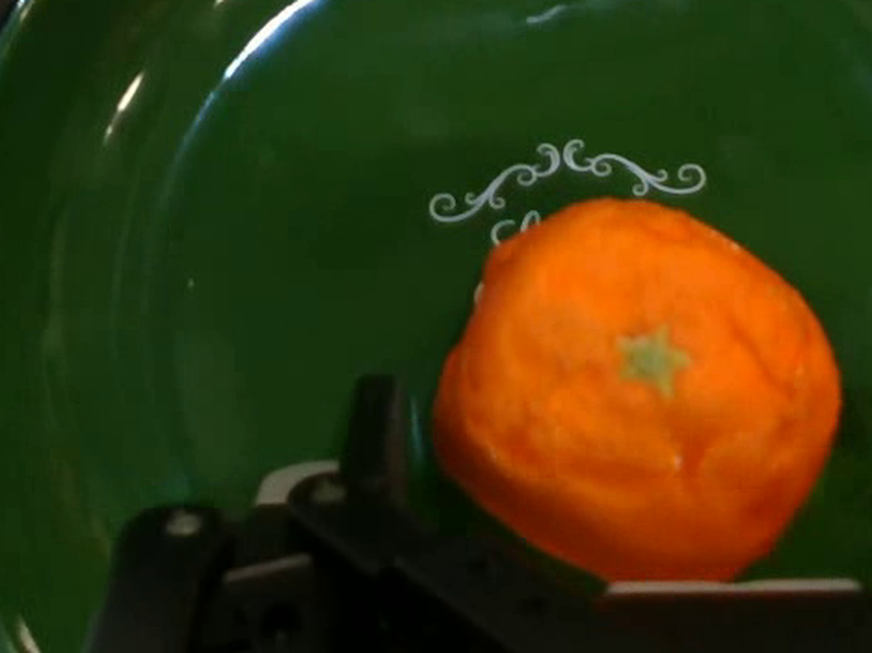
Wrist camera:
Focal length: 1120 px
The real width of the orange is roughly 2.2 inches.
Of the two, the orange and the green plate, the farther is the green plate.
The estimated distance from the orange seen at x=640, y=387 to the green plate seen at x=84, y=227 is 4.4 inches.
